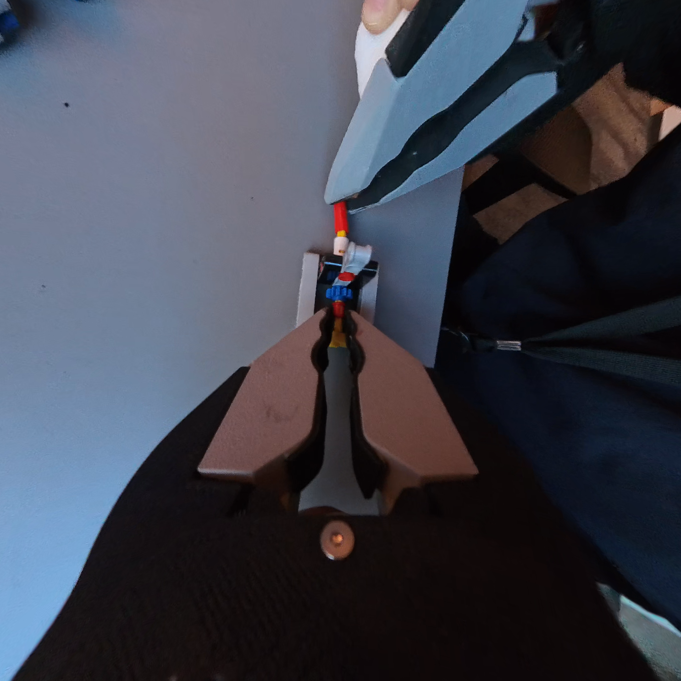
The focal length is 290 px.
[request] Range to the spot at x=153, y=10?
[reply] Approximately 4.9 inches
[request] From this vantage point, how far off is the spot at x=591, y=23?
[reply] Approximately 3.7 inches
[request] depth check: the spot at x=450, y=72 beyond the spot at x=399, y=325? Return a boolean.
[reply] False
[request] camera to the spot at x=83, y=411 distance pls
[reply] Approximately 4.4 inches
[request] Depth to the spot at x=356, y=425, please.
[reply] Approximately 3.0 inches
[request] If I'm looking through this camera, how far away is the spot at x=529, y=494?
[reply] Approximately 2.4 inches
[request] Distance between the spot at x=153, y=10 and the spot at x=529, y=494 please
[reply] Approximately 8.8 inches
